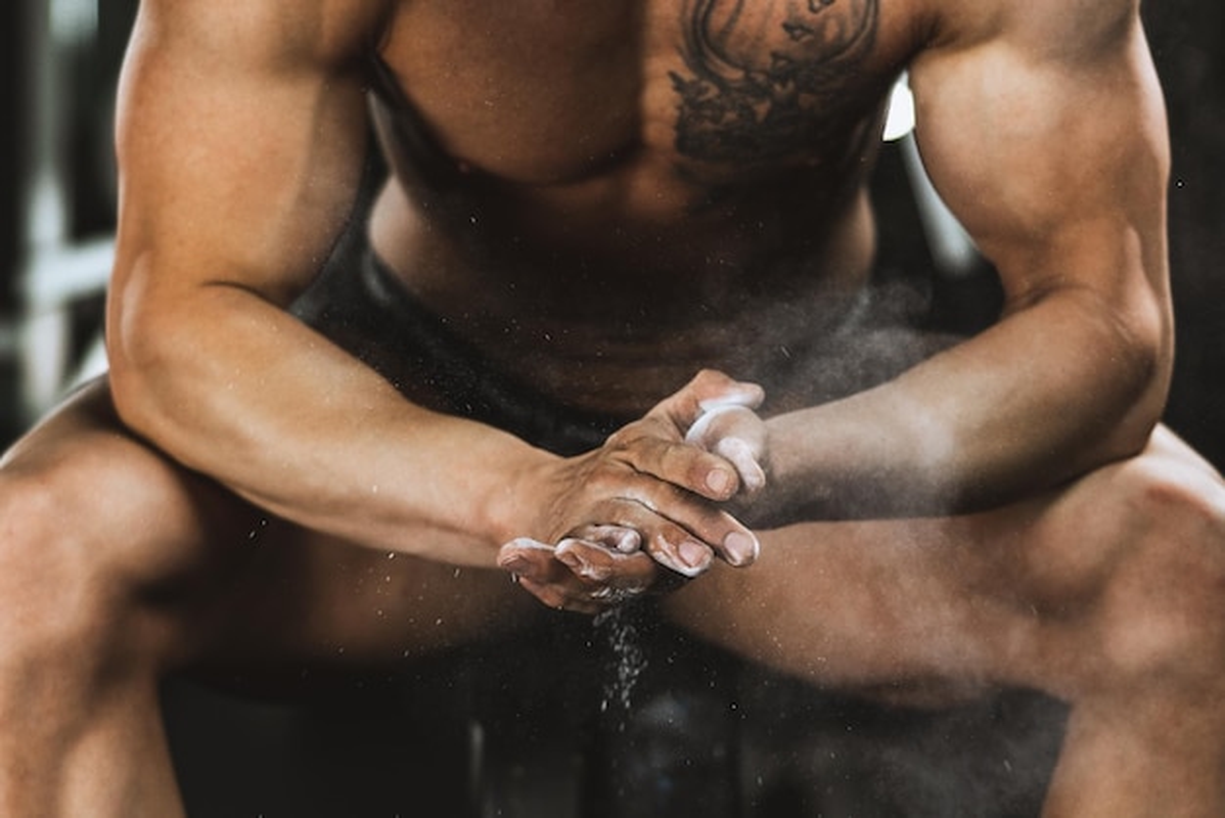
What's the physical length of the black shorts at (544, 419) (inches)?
16

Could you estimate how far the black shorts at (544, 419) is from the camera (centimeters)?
172

